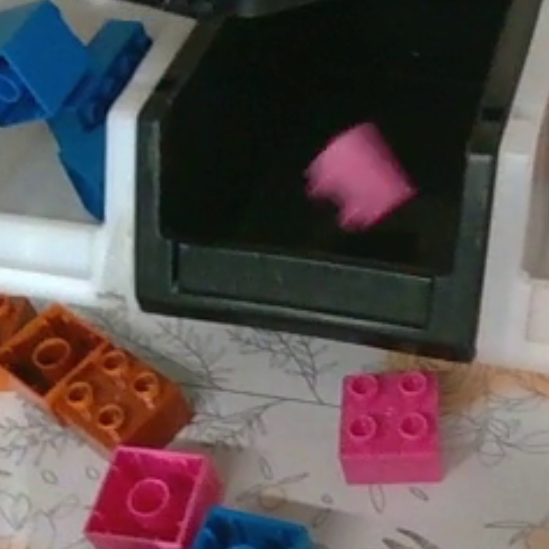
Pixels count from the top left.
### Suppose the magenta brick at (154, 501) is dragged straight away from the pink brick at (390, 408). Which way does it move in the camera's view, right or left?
left

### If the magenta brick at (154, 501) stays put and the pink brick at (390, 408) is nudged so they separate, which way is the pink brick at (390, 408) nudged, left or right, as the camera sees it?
right

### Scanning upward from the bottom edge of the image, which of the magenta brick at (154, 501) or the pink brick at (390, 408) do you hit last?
the pink brick

